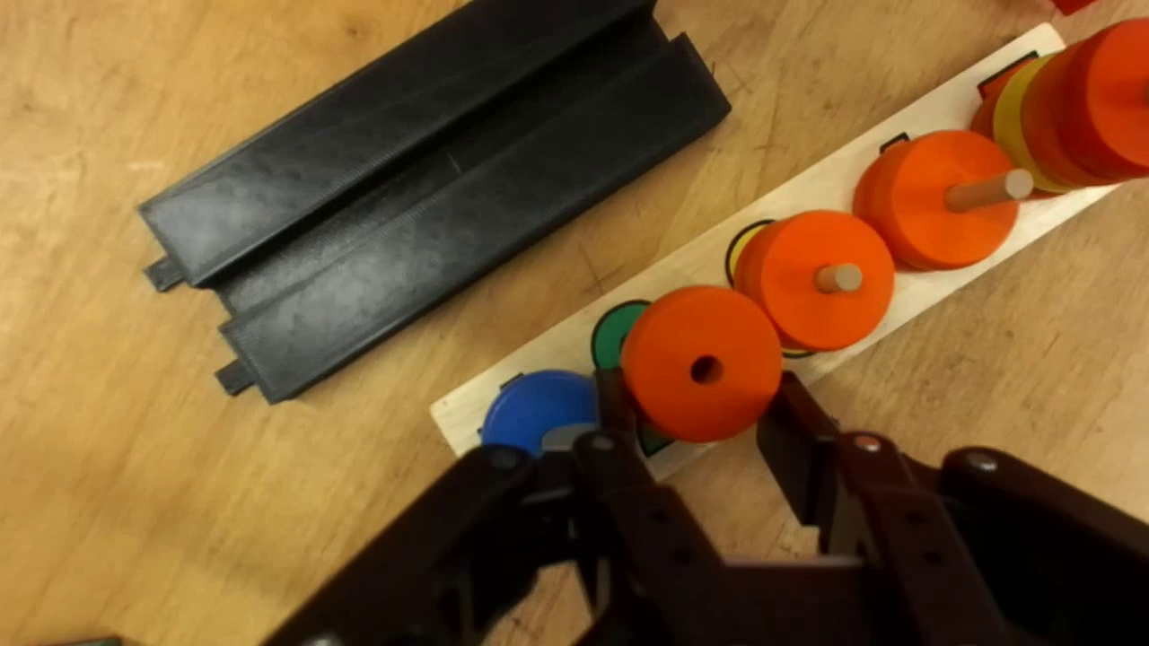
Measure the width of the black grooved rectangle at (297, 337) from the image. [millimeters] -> Around 25 mm
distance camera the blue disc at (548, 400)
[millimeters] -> Around 170 mm
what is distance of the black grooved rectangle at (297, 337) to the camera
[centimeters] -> Around 17 cm
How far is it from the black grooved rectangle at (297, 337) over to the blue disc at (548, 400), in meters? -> Around 0.07 m
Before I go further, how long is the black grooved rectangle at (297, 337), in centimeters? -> Around 15 cm
